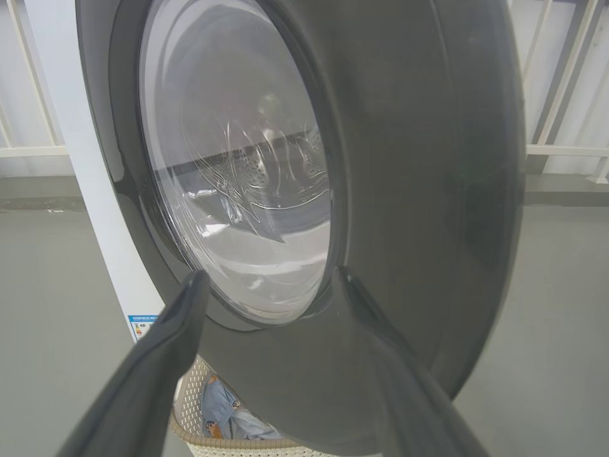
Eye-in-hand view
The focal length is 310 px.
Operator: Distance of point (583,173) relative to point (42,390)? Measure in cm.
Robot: 209.8 cm.
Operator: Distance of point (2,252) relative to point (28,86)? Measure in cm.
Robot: 59.0 cm.
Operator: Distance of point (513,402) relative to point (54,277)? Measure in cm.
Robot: 111.6 cm.
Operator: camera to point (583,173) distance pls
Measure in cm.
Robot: 151.1 cm.
